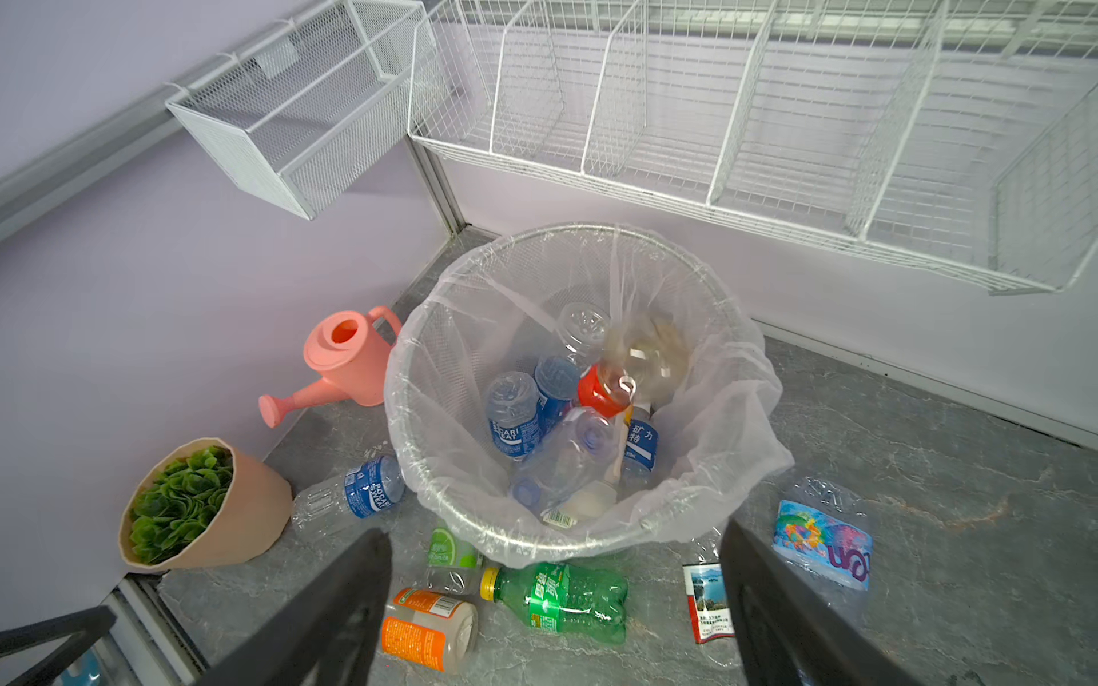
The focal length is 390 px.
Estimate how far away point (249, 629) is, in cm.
47.9
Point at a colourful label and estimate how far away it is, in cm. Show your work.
Position in the image: (832, 546)
Edge pixels: (814, 567), (836, 519)
Size in pixels = √((836 - 814)² + (567 - 519)²) = 53 px
Physical size ≈ 5.2 cm
Depth = focal length · physical size / size in pixels = 390 · 5.2 / 53 = 38.3 cm
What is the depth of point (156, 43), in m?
0.400
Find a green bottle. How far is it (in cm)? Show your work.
Position in the image: (562, 598)
Edge pixels: (481, 584), (624, 610)
Size in pixels = √((624 - 481)² + (610 - 584)²) = 145 px
Physical size ≈ 15.7 cm
Depth = focal length · physical size / size in pixels = 390 · 15.7 / 145 = 42.2 cm
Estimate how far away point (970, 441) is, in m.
0.469
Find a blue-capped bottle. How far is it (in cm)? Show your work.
Position in the image: (512, 389)
Edge pixels: (487, 418), (537, 414)
Size in pixels = √((537 - 487)² + (418 - 414)²) = 50 px
Physical size ≈ 5.3 cm
Depth = focal length · physical size / size in pixels = 390 · 5.3 / 50 = 41.3 cm
